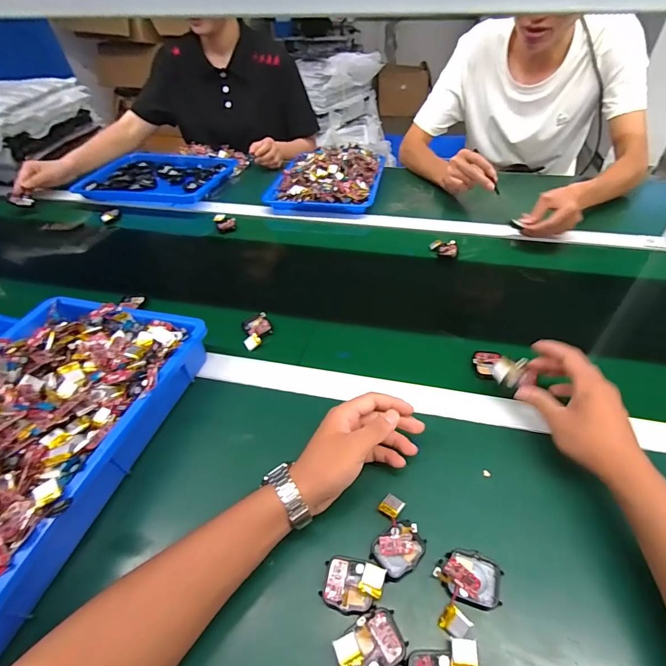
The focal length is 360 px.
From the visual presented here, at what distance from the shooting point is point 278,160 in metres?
0.974

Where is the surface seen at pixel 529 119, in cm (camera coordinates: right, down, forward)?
(47.6, -51.3, 83.1)

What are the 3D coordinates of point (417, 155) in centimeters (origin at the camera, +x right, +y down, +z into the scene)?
(22.1, -45.1, 90.5)

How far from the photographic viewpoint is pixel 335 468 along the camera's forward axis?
0.316 metres

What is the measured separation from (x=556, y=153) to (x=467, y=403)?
0.789 metres

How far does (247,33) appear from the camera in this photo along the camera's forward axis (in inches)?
37.82

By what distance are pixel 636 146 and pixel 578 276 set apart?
42.4cm

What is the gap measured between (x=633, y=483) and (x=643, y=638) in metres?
0.113

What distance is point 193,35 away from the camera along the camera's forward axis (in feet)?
3.161

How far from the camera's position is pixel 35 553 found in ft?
1.029

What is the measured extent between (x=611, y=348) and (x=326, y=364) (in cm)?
70.0

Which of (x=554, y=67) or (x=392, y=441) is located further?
(x=554, y=67)

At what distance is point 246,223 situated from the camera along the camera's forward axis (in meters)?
0.774

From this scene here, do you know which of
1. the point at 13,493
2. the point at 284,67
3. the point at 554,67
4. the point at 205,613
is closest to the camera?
the point at 205,613

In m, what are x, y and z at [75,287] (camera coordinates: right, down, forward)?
(-0.795, -0.141, 1.214)

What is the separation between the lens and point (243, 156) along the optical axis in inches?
39.36

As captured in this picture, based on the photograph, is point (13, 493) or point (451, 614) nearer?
point (451, 614)

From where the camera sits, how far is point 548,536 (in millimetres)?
316

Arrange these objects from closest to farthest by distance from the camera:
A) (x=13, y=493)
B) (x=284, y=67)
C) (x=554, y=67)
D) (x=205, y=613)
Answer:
1. (x=205, y=613)
2. (x=13, y=493)
3. (x=554, y=67)
4. (x=284, y=67)

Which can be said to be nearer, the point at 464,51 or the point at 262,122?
the point at 464,51

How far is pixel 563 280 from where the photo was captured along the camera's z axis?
1.076 metres

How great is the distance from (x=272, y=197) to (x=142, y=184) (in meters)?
0.330

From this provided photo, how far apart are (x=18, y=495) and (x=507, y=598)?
43.0 centimetres
